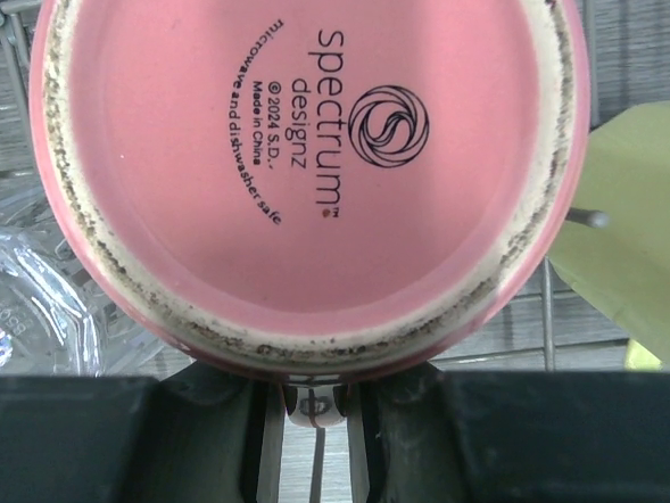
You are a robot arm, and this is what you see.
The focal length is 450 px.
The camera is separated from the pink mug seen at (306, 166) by 7.7 cm.
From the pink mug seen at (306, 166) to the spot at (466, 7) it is 3.7 cm.
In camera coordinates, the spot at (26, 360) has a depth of 10.5 cm.
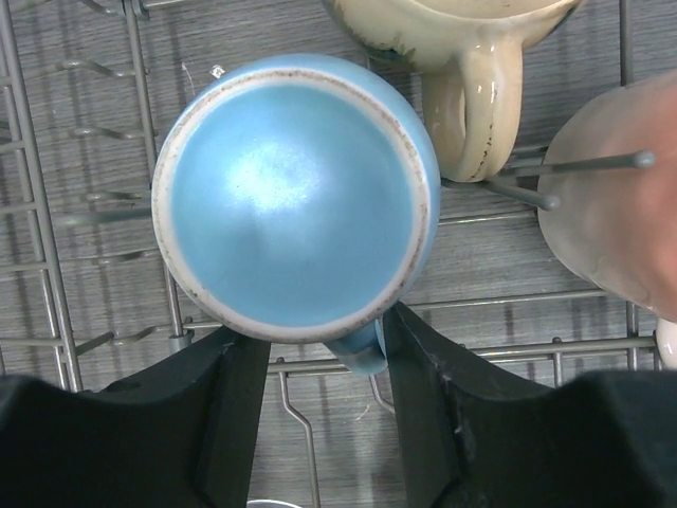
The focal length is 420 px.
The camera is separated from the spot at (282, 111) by 8.4 cm.
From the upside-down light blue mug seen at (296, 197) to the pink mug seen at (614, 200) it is 9.6 cm.
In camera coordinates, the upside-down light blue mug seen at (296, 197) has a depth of 8.7 cm.
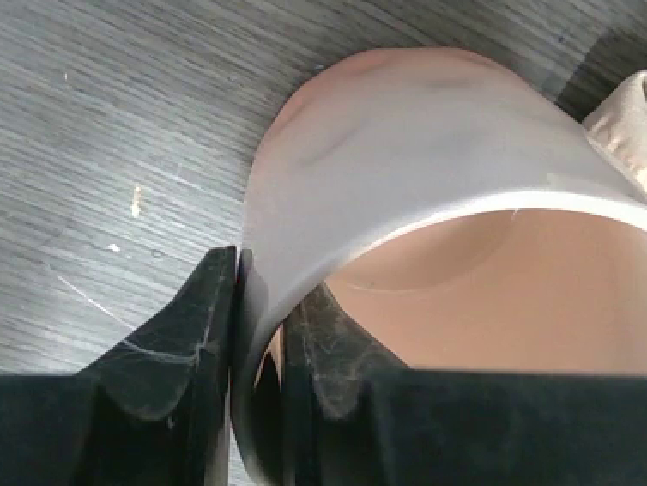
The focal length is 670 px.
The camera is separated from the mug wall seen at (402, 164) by 11.0 cm.
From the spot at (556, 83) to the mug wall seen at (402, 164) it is 9.8 cm.
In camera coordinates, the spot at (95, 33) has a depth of 15.7 cm.
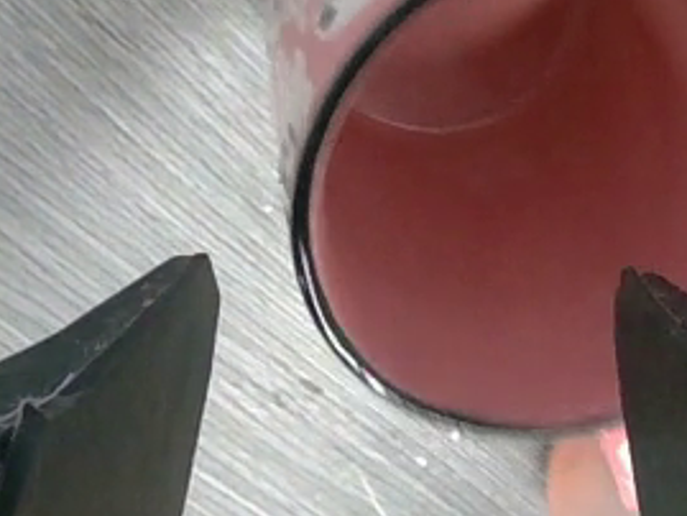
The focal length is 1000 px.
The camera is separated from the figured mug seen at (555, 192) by 21.9 cm.
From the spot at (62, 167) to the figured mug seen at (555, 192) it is 12.3 cm.
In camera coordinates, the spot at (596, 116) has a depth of 22.4 cm.
